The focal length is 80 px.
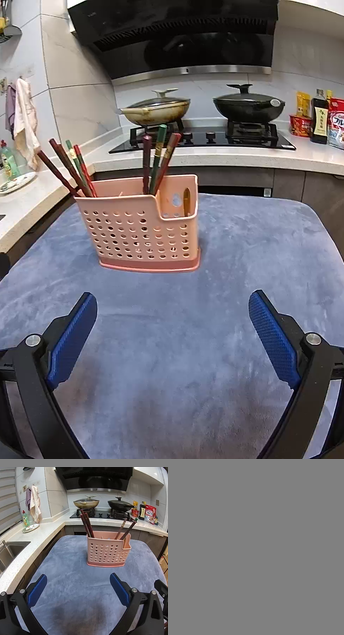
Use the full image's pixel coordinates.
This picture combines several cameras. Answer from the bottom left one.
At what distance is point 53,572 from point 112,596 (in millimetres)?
269

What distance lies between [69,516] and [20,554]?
0.711 m

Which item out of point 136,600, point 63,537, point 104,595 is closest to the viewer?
point 136,600

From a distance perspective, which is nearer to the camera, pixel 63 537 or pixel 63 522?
pixel 63 537

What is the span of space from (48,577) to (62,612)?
16.8 cm

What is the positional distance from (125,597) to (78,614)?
0.213 metres

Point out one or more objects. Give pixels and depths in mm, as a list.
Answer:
- plate (30, 528): 673 mm
- pink perforated utensil holder (108, 551): 298 mm
- blue-grey cloth (72, 578): 312 mm
- dish soap bottle (25, 518): 705 mm

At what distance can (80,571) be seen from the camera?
339 millimetres

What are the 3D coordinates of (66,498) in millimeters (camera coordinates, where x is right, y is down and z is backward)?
(-262, -828, -1024)

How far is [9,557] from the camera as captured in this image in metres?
0.494

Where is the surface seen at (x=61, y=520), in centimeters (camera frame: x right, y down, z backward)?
(-23.3, -32.9, -77.7)

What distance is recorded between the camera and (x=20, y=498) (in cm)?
57.4

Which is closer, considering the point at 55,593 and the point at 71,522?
the point at 55,593

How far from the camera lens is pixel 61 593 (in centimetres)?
25.5

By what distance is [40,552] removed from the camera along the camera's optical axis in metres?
0.422

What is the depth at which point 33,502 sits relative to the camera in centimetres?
58.0

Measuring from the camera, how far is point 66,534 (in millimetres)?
837

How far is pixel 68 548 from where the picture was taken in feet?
1.551
